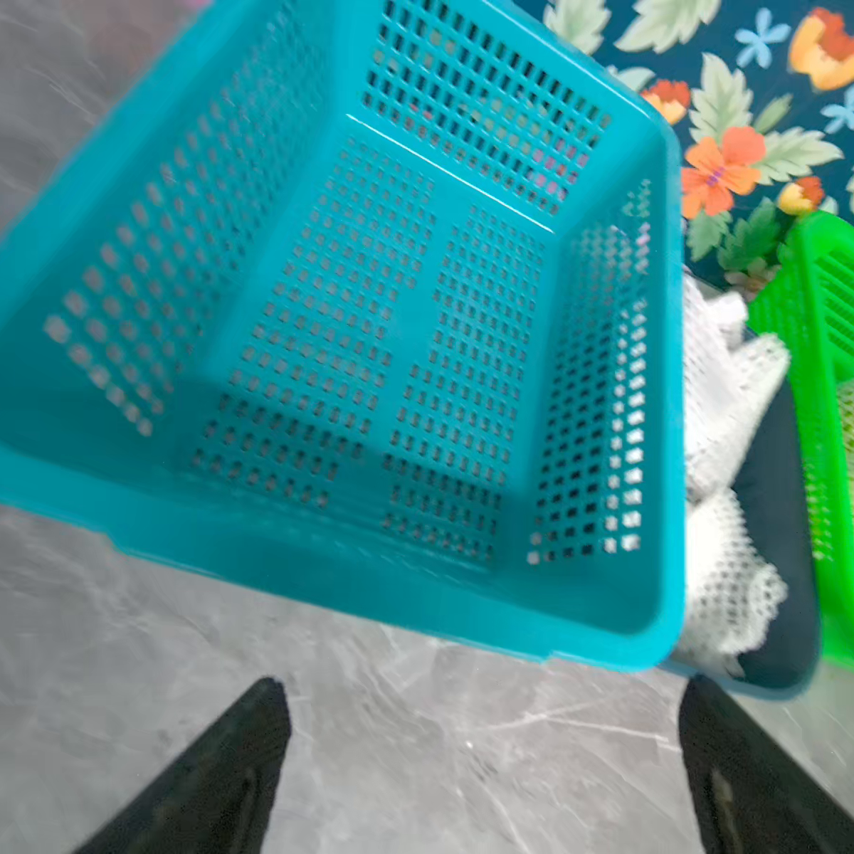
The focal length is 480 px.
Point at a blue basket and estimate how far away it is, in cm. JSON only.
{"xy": [309, 351], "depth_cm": 27.6}
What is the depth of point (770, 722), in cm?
32.9
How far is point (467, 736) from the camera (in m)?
0.244
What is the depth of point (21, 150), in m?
0.254
